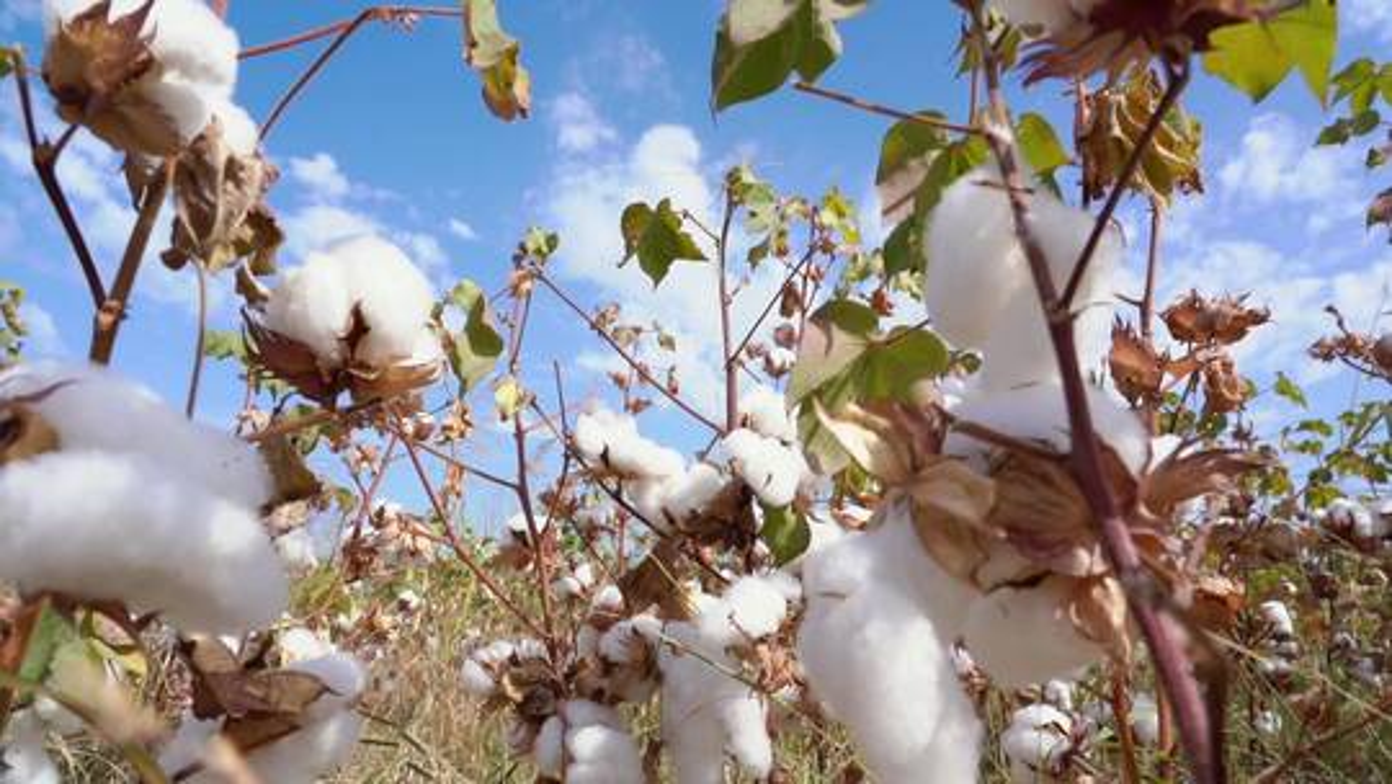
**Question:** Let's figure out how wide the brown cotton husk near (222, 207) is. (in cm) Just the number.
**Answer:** 3.3

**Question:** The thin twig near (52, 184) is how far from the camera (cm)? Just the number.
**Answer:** 64.6

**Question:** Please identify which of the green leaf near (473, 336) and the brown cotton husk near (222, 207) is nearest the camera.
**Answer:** brown cotton husk

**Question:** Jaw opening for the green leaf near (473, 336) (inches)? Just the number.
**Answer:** 1.0

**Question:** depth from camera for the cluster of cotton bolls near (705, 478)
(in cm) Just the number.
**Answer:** 104.8

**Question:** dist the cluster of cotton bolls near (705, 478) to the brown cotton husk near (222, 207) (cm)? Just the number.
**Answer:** 43.4

